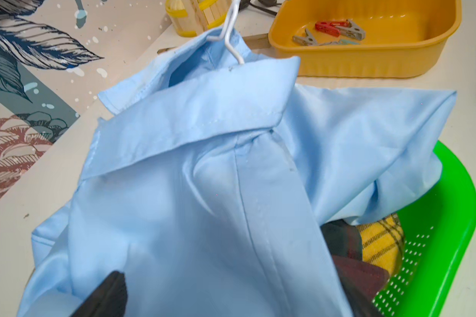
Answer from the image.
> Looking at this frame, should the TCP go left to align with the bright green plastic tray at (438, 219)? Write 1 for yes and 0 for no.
0
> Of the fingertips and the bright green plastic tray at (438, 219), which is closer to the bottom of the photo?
The fingertips are closer to the bottom edge than the bright green plastic tray at (438, 219).
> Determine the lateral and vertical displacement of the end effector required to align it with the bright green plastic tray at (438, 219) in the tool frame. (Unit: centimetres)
The gripper should go 15.6 cm to the right and 4.5 cm down.
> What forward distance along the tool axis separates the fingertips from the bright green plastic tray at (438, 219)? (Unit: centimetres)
Close to 7.5 cm.
